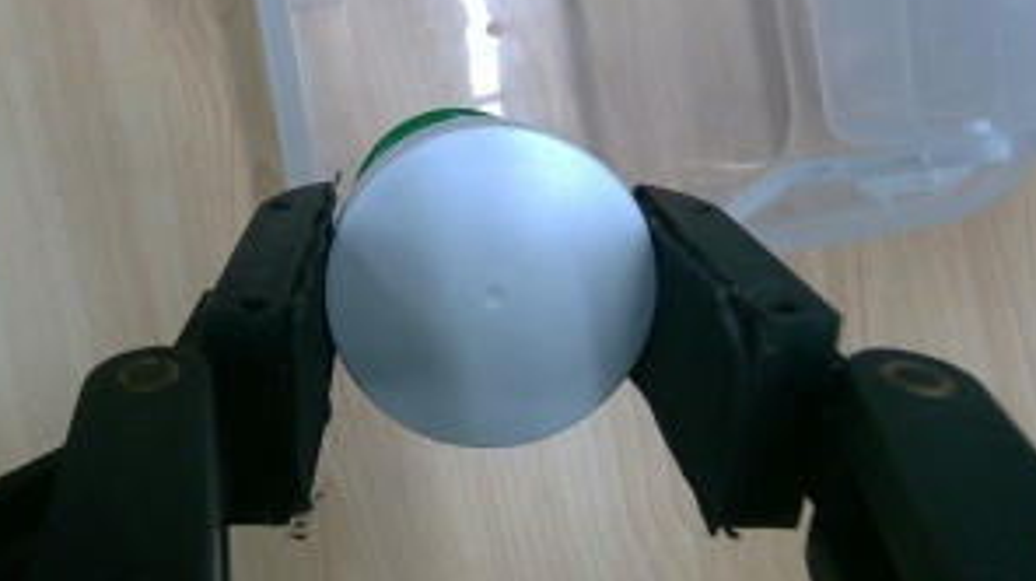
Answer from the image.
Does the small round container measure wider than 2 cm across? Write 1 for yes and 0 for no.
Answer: 1
